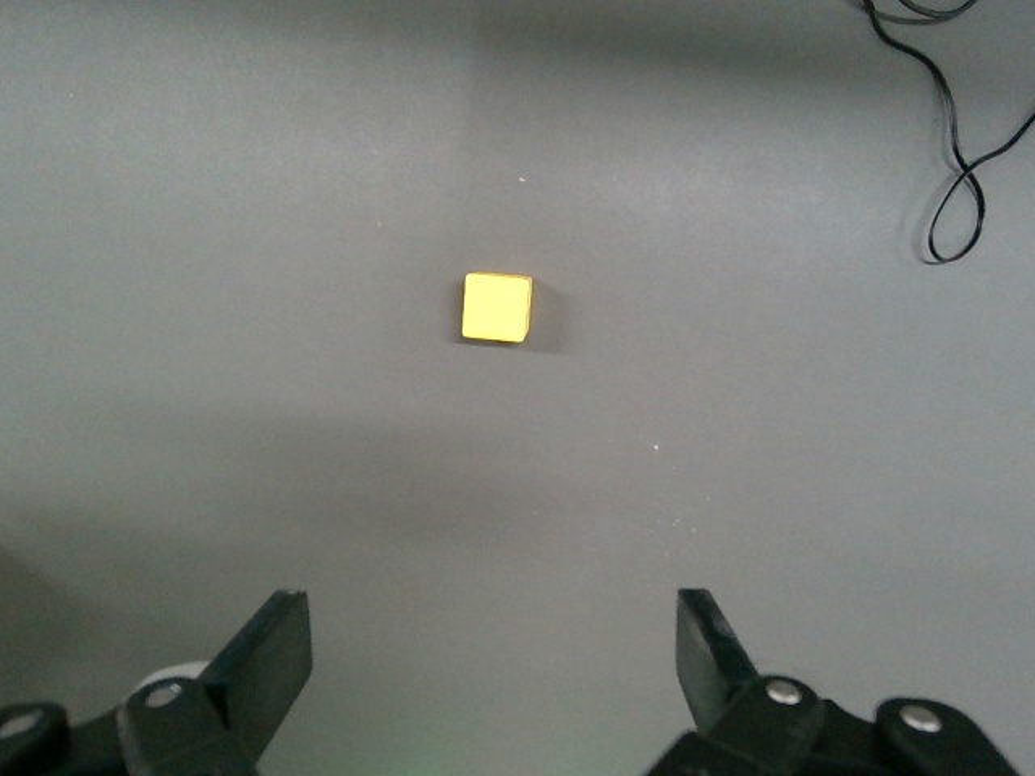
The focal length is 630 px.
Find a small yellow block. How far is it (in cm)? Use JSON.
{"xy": [497, 299], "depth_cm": 49.1}
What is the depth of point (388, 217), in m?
0.53
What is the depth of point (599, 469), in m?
0.56
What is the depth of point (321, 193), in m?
0.53
